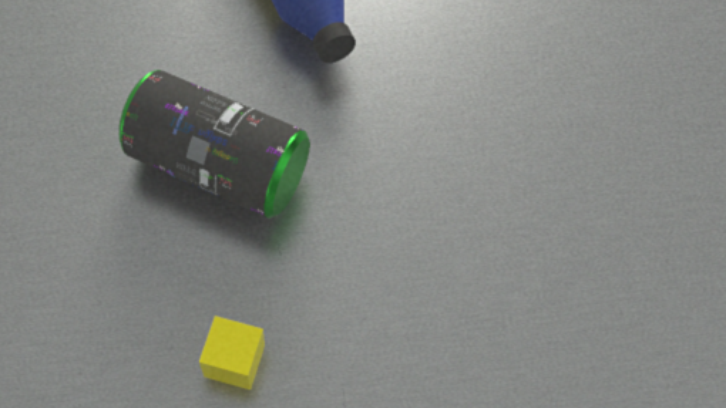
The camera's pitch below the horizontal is 62°.
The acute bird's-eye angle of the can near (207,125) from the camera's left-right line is 25°.
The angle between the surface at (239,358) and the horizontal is 0°.
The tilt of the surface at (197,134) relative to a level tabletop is 25°.
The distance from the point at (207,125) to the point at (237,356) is 6.2 in.
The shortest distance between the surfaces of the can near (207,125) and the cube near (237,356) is 3.2 in.
